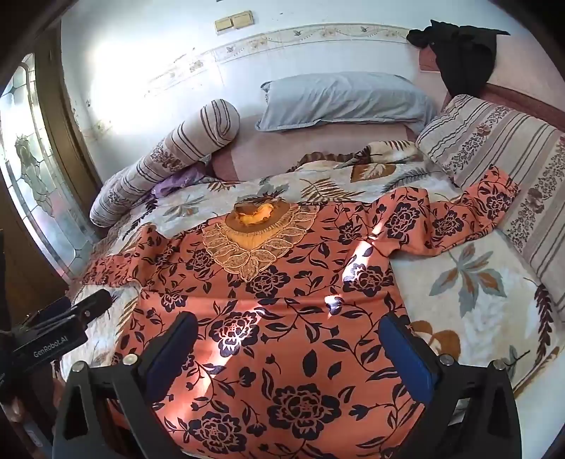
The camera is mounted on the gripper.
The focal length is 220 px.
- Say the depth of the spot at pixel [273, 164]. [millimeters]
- 685 millimeters or so.
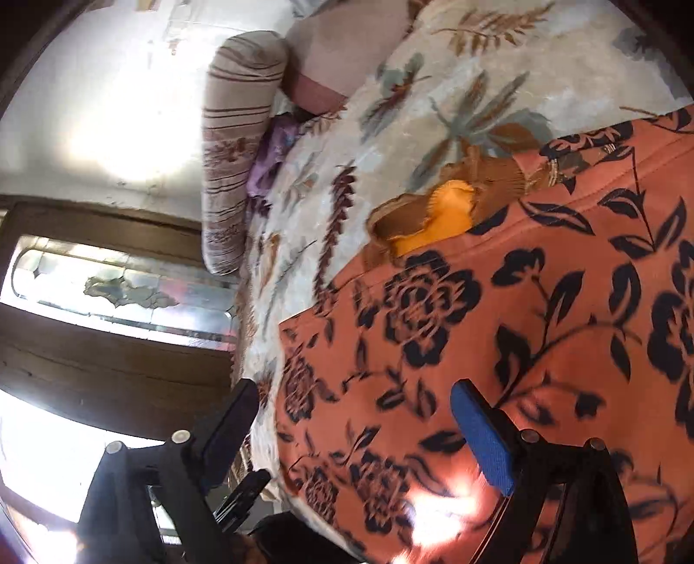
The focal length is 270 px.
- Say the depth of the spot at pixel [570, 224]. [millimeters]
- 87 millimeters or so.
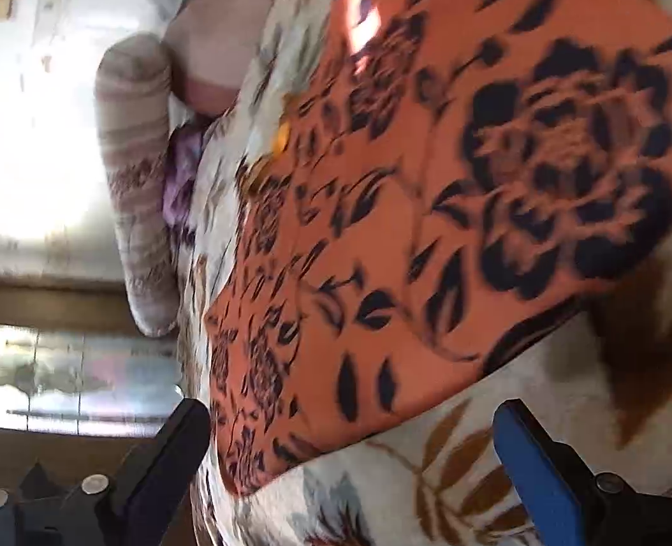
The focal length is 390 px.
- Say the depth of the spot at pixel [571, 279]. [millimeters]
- 98 millimeters or so.
